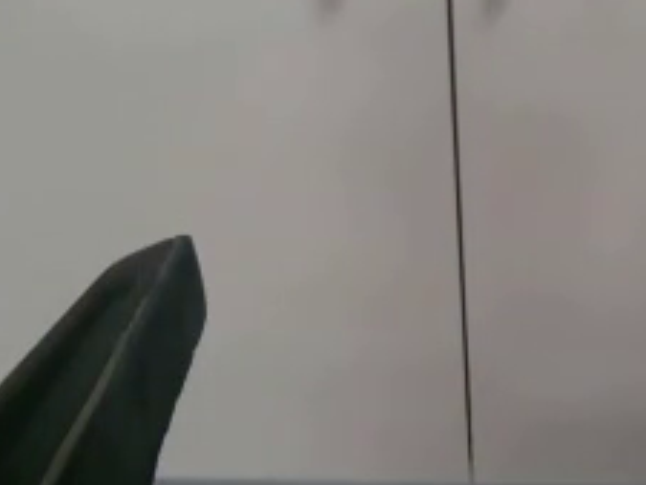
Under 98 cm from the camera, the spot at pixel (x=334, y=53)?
yes
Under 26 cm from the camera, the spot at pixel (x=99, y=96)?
no
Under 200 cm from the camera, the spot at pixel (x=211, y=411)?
yes
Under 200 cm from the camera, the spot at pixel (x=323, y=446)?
yes
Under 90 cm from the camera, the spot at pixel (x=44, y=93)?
yes
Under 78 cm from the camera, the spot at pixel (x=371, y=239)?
yes
